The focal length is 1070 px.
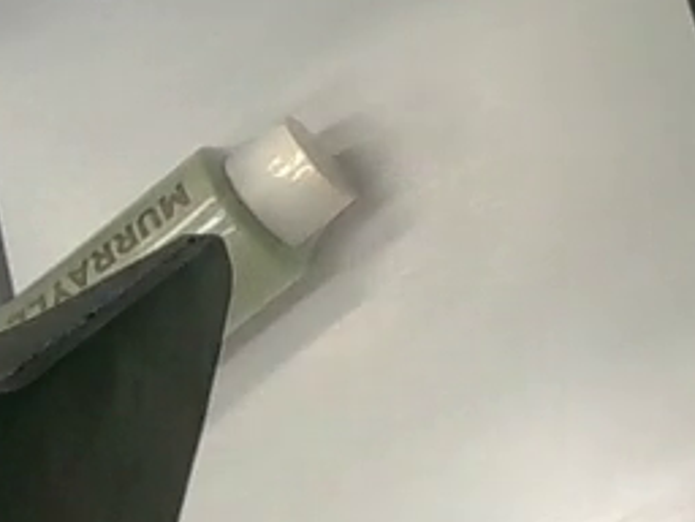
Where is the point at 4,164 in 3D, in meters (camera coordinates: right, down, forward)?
(-0.171, -0.050, 0.571)

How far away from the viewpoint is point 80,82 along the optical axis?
0.562 meters

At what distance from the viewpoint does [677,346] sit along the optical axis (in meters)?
0.423

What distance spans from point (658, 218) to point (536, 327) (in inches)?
2.70

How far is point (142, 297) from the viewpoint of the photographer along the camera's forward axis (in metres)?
0.127

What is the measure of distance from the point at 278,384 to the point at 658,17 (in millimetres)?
233

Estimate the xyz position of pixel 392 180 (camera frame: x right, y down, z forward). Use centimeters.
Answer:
(2.1, -3.6, 48.5)

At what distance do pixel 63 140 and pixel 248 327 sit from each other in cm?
14.5

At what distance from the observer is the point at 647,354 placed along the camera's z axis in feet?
1.403

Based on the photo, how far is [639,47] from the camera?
0.450 metres

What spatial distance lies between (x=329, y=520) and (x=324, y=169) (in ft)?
0.482

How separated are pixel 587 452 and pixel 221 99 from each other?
9.52 inches

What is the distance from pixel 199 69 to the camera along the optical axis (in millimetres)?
536

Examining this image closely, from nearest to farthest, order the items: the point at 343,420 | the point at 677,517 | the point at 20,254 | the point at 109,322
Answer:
the point at 109,322
the point at 677,517
the point at 343,420
the point at 20,254

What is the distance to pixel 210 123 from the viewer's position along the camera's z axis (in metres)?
0.528

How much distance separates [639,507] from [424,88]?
8.05 inches

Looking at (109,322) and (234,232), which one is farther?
(234,232)

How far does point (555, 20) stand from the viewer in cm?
46.8

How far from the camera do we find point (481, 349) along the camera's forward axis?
1.494ft

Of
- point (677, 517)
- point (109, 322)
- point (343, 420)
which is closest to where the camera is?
point (109, 322)

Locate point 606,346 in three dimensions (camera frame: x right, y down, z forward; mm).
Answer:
(106, 36, 435)

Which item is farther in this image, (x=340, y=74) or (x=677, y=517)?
(x=340, y=74)
